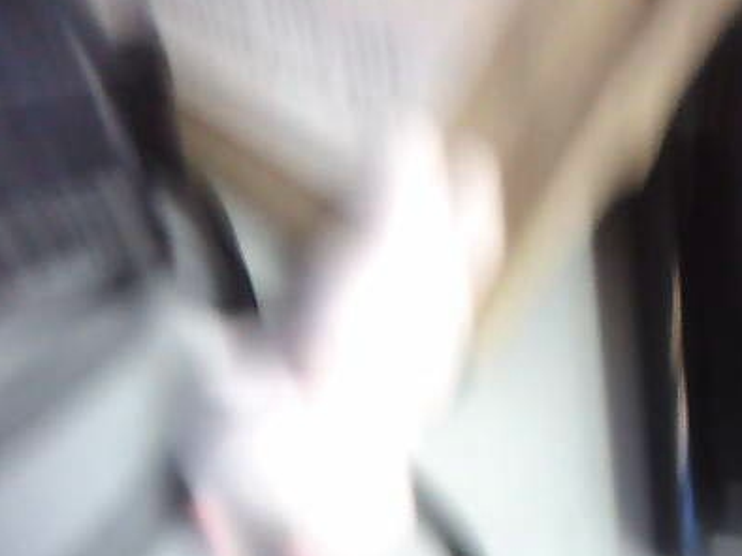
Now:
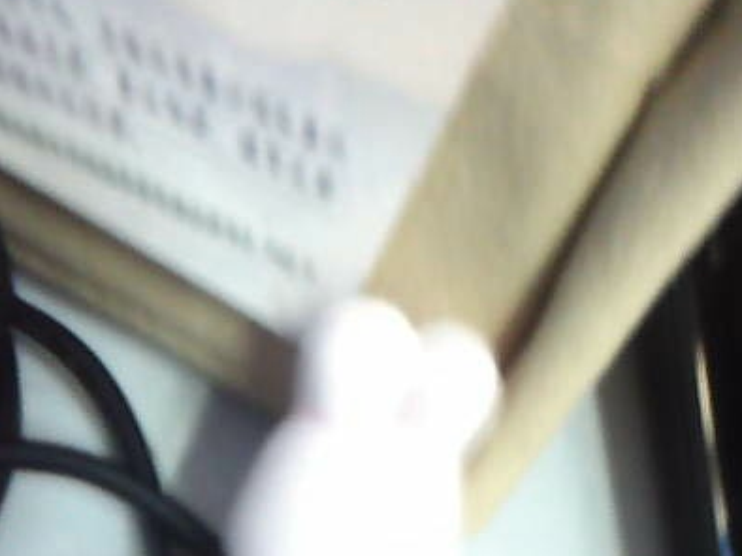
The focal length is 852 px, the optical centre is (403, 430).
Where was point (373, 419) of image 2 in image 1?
[423, 208]
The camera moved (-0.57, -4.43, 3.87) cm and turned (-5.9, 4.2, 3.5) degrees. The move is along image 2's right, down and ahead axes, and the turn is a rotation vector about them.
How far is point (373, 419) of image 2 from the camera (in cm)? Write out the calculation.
Same point in image 1: (423, 208)
Lens distortion: small
With the camera's turn undone = (423, 208) rotated by (5.9, -4.2, -3.5) degrees = (343, 112)
Shift in y = 112 - 419 = -307 px
Pixels from centre = 112 - 430 = -318 px
Depth = (focal length * move down - pixels from centre * move ahead) / shift = (852 * (-4.43) - (-318) * 3.87) / (-307) = (-3774.36 - (-1230.66)) / (-307) = -2543.7 / (-307) = 8.3 cm
